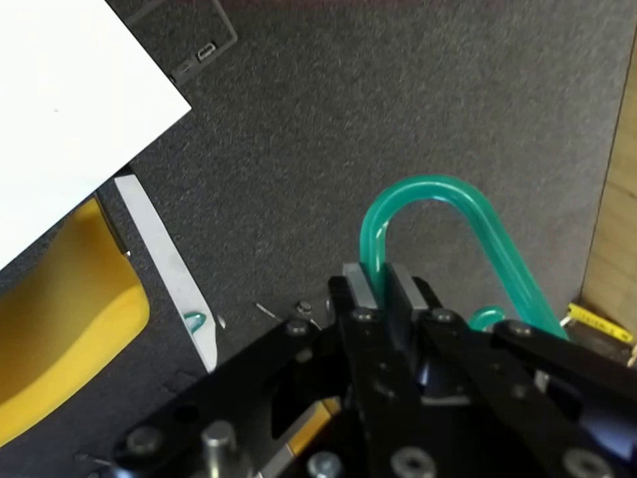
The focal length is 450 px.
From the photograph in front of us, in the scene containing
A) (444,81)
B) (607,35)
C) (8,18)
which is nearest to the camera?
(8,18)

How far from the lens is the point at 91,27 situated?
15.92 inches

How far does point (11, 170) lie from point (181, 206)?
1.06m

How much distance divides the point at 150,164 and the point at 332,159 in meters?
0.70

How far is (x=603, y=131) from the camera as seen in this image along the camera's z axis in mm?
2836

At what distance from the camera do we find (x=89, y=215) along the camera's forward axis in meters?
0.69

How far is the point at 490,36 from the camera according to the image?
1846 millimetres

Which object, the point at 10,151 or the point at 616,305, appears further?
the point at 616,305

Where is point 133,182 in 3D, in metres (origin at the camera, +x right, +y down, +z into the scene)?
(-0.207, -0.064, 0.495)

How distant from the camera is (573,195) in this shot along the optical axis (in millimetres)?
3148

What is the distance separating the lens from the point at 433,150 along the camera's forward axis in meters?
2.05

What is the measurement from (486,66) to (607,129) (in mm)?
1375

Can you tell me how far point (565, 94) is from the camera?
2.38 meters

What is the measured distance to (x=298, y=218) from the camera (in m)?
1.83

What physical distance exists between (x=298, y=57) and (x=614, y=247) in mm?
3019

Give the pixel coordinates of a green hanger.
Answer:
[511, 269]

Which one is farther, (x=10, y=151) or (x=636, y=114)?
(x=636, y=114)

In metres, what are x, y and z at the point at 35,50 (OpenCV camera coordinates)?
(-0.254, -0.169, 0.390)
